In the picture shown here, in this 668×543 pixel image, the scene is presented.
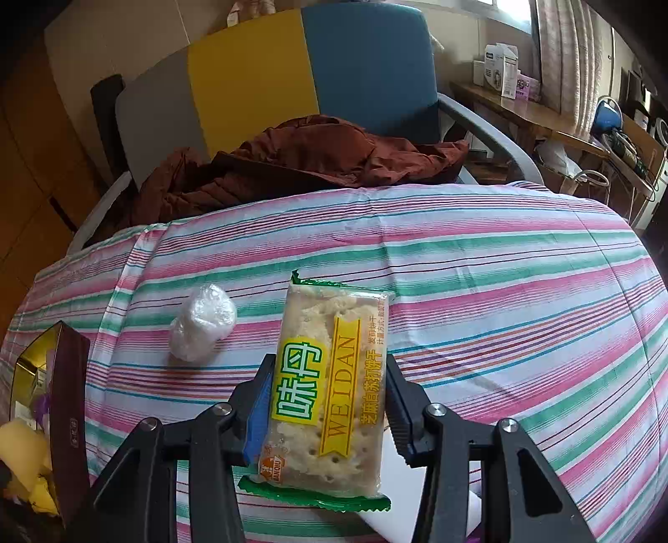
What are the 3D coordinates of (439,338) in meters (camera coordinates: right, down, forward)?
(0.086, 0.037, 0.185)

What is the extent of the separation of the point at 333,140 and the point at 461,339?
13.51 inches

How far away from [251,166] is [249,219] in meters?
0.138

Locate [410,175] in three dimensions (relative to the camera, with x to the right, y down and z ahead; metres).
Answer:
(0.125, -0.177, 0.348)

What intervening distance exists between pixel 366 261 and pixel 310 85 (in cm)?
65.5

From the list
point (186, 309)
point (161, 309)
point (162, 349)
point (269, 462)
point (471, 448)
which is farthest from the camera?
point (161, 309)

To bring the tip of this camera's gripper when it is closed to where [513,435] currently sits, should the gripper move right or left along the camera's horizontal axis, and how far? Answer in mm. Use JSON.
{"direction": "right", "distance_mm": 57}

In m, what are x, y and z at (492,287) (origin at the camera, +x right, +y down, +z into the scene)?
(0.150, -0.004, 0.201)

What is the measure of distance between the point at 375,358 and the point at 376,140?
1.527 ft

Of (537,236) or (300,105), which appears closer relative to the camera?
(537,236)

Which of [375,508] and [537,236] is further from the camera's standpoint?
[537,236]

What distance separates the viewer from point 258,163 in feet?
1.177

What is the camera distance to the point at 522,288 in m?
0.194

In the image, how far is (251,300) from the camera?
0.746ft

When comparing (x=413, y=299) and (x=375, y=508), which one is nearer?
(x=375, y=508)

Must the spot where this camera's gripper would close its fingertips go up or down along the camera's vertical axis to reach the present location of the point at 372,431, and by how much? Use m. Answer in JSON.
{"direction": "down", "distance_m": 0.018}

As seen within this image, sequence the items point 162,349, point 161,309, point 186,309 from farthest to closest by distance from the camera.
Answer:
1. point 161,309
2. point 162,349
3. point 186,309

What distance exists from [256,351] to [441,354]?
145 millimetres

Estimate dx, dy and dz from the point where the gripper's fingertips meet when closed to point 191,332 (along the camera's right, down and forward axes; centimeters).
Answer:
(-10.8, -0.5, 5.0)

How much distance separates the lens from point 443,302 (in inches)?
7.92

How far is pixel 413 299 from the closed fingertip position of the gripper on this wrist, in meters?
0.109

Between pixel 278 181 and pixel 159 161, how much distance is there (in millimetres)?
697

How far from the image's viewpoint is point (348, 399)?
3.74 inches

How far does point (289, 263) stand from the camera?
0.808 ft

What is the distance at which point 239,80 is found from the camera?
0.530 metres

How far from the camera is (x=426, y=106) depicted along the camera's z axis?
58.7 cm

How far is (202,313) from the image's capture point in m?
0.186
